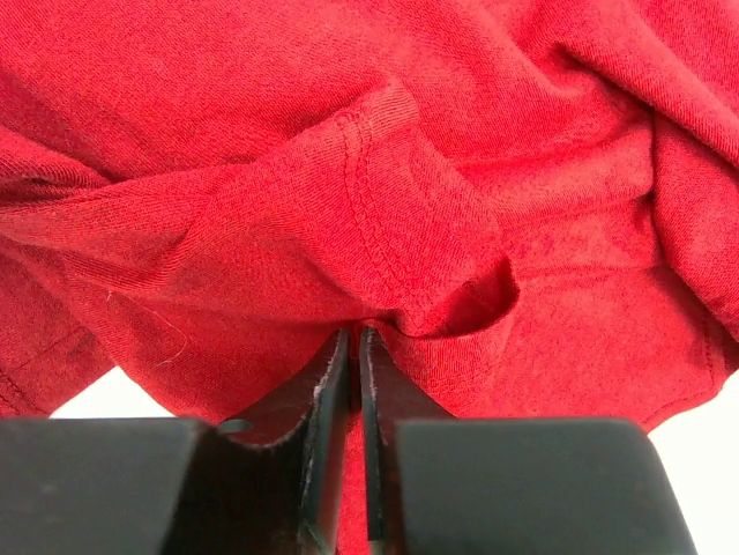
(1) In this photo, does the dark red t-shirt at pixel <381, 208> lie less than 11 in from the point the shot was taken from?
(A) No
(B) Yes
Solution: (B) Yes
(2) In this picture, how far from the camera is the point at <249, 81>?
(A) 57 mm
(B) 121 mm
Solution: (B) 121 mm
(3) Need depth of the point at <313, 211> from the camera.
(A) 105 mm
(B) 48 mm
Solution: (A) 105 mm
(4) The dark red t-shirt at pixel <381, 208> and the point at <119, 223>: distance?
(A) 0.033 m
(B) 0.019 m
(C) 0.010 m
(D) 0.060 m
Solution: (D) 0.060 m
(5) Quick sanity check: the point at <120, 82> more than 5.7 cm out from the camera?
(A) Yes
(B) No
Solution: (A) Yes
